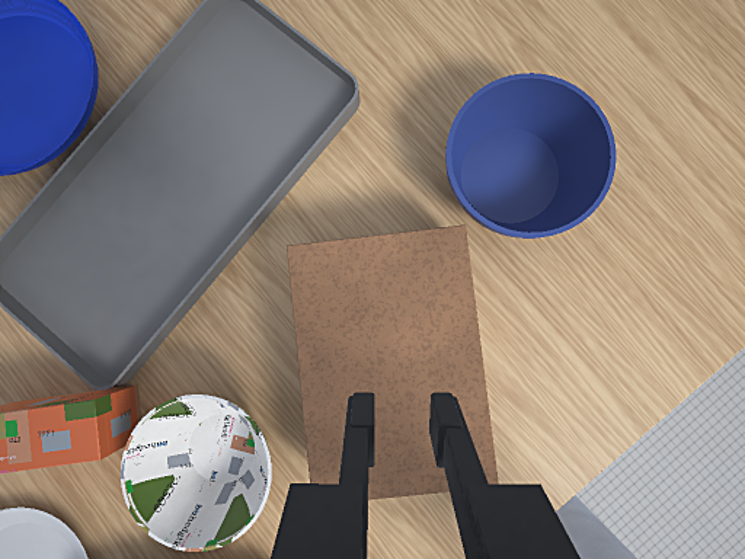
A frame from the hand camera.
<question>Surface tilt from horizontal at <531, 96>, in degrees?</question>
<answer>Around 73 deg.</answer>
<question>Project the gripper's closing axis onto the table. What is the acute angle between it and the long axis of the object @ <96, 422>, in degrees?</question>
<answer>Around 8 deg.</answer>
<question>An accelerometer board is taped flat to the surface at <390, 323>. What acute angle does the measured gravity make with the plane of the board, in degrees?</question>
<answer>Around 90 deg.</answer>
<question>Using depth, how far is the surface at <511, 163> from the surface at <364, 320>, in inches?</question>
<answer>Around 8 inches.</answer>
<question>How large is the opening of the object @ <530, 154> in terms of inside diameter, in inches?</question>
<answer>Around 5 inches.</answer>
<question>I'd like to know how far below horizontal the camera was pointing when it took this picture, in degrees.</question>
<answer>Around 86 deg.</answer>
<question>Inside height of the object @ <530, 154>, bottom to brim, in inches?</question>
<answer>Around 2 inches.</answer>
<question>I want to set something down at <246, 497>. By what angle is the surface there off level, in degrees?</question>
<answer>Around 58 deg.</answer>
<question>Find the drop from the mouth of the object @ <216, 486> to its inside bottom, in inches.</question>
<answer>Around 2 inches.</answer>
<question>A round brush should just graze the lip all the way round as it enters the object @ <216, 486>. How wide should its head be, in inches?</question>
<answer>Around 5 inches.</answer>
